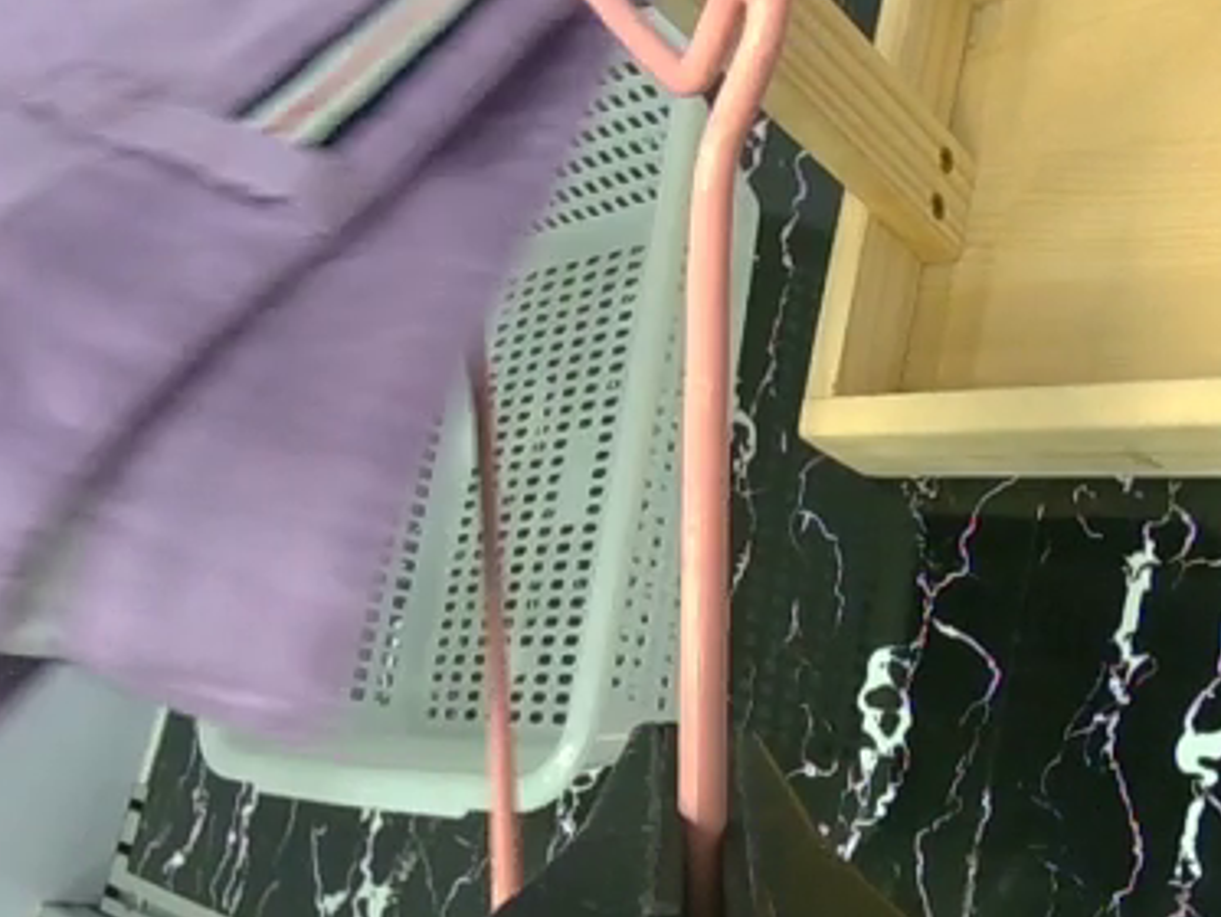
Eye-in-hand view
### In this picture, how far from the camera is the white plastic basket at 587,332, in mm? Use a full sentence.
From where the picture was taken, the white plastic basket at 587,332 is about 676 millimeters away.

